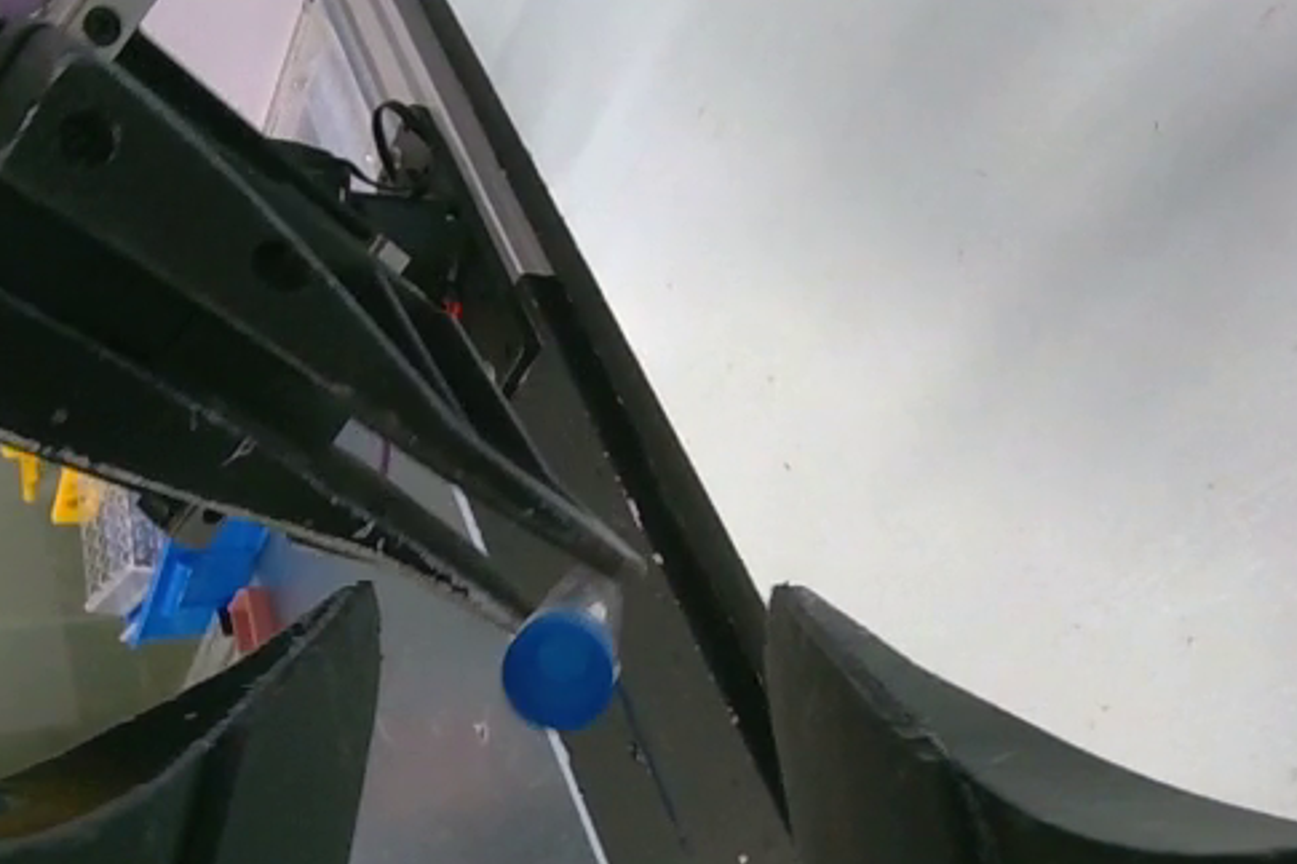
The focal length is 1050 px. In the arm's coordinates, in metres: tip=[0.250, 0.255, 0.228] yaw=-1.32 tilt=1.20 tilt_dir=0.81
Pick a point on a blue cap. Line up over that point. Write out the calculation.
Blue cap: at (560, 662)
Going straight down, the gripper lands at: (1223, 552)
Error right in the picture ≈ 0.025 m, ignoring height (the point only appears left of the landing spot because of the viewpoint)
Error up in the picture ≈ -0.004 m
Picture right, in the arm's axes = (cos(yaw), sin(yaw)) = (cos(-1.32), sin(-1.32)) = (0.248, -0.969)
Picture up, in the arm's axes = (-sin(yaw), cos(yaw)) = (0.969, 0.248)
Move = error right × picture right + error up × picture up = 0.025 × (0.248, -0.969) + (-0.004) × (0.969, 0.248) = (0.002, -0.025) m
New position = tip + move = (0.250, 0.255) + (0.002, -0.025) = (0.252, 0.230) m
Length of the move = √(0.002² + (-0.025)²) = 0.025 m
Lined up already (within 0.02 m)? 0.025 ≥ 0.02, so no
